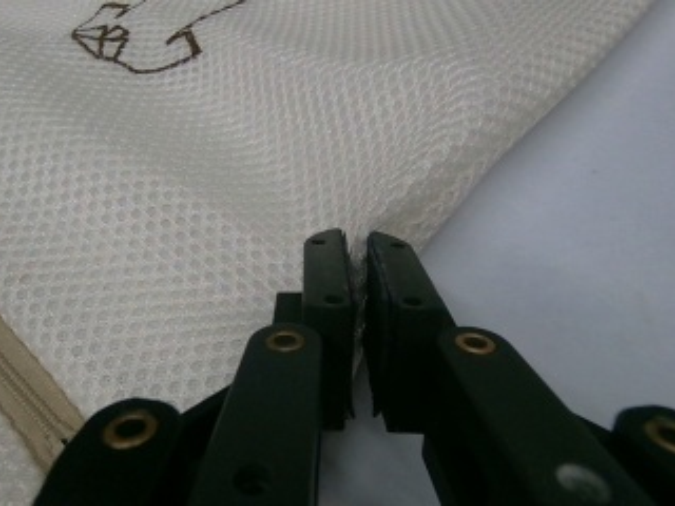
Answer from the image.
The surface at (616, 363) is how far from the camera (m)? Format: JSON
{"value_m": 0.112}
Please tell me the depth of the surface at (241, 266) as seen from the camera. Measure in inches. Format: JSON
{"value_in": 4.0}
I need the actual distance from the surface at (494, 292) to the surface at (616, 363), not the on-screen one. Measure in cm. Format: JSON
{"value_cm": 3.2}
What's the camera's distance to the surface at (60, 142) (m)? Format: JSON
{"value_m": 0.127}
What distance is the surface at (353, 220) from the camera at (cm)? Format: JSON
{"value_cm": 10.8}
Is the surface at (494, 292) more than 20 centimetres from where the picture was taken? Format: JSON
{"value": false}
